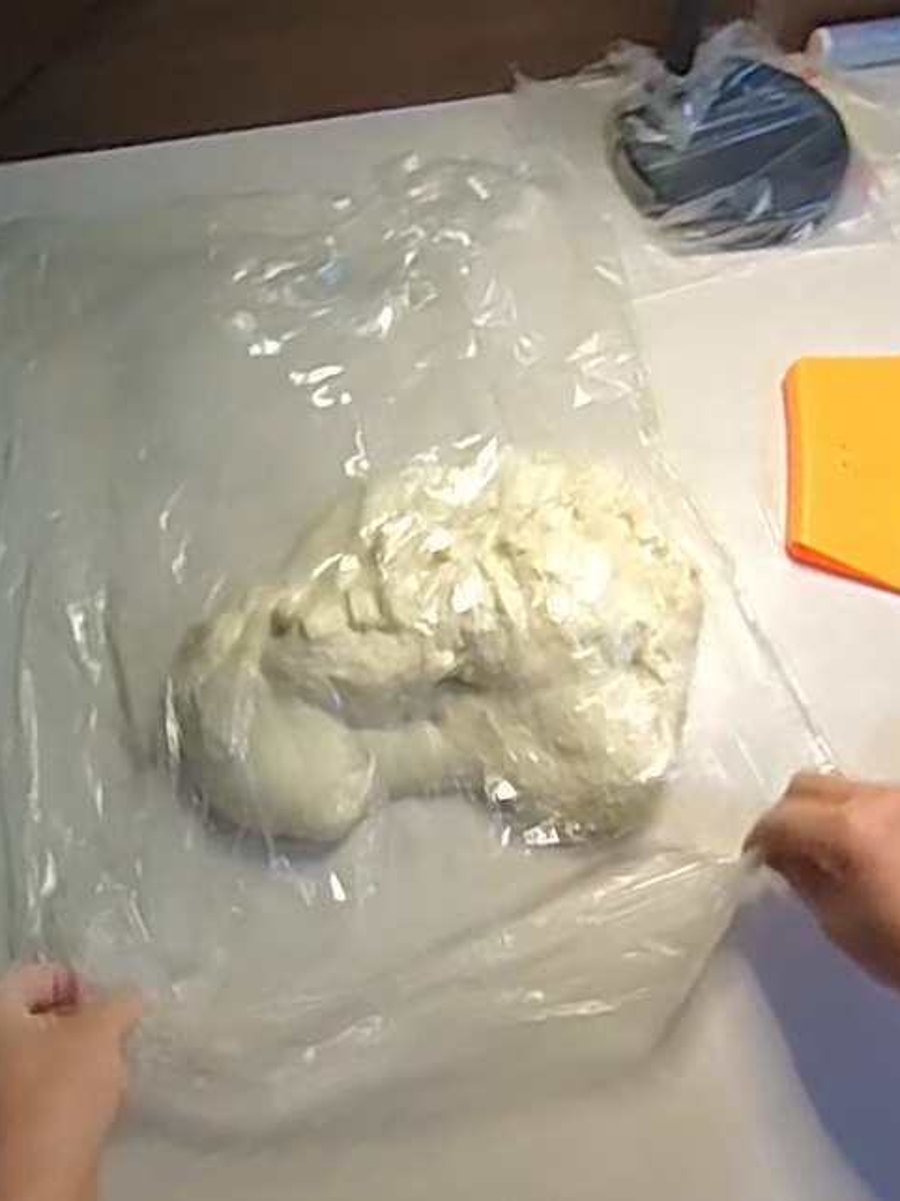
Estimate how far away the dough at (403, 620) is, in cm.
57.4
